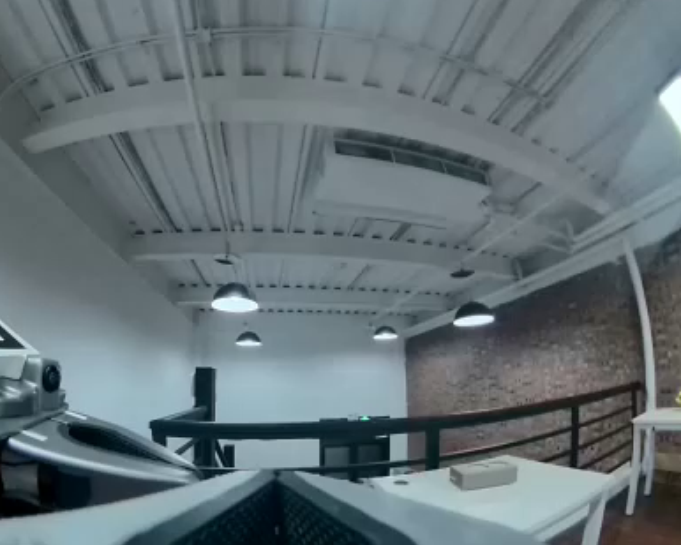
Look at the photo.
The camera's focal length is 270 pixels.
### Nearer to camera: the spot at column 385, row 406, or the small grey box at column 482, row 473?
The small grey box at column 482, row 473, by the look of it.

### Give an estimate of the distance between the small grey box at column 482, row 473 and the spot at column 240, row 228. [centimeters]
My estimate is 318.7 centimeters.

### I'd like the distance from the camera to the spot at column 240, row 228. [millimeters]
It's 3127 millimeters away.

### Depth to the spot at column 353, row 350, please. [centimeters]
548.5 centimeters, roughly.

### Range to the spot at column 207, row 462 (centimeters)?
Close to 158.0 centimeters.

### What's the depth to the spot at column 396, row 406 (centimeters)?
I'd estimate 521.7 centimeters.

